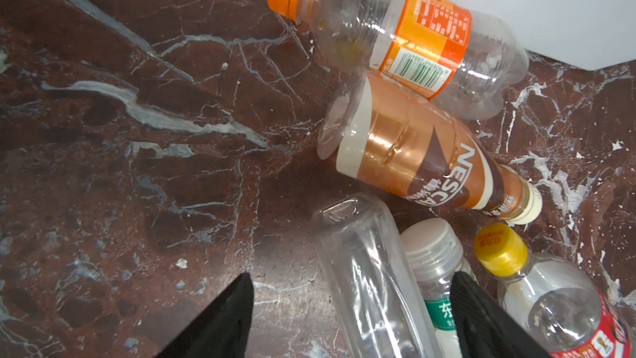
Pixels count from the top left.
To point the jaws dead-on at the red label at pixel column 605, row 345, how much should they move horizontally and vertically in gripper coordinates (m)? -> 0.152 metres right, 0.076 metres down
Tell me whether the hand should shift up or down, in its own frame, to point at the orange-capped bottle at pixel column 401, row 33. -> Up
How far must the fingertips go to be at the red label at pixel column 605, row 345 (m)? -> 0.171 metres
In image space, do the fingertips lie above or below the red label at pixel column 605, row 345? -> Above
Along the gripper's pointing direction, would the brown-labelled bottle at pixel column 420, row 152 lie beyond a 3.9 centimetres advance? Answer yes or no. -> Yes
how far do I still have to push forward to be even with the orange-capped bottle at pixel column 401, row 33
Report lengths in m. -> 0.082 metres
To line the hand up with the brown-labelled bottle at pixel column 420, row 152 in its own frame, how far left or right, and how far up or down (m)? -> 0.036 metres right, 0.028 metres up
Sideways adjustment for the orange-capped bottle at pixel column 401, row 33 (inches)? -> 1.1 inches right
